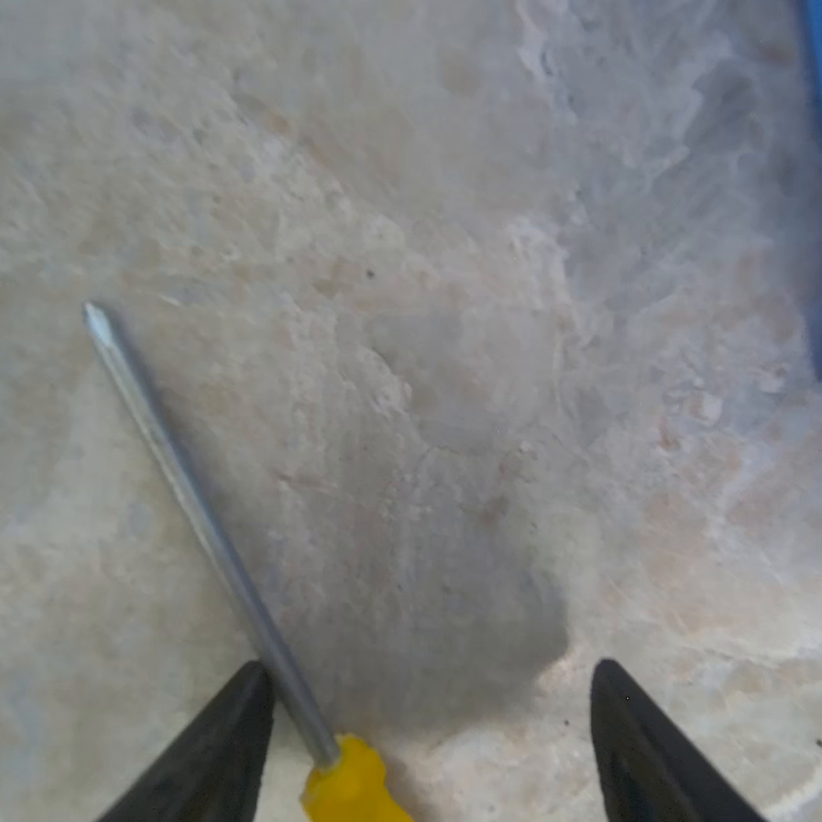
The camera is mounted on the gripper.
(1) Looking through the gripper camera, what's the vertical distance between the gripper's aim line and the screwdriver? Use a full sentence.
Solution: Viewed through the wrist-mounted camera, the screwdriver is displaced vertically from the gripper's boresight by 2.1 cm down.
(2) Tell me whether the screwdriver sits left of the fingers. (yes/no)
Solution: yes
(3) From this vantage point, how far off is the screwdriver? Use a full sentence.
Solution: From the viewpoint of this photo, the screwdriver is 9.6 cm away.
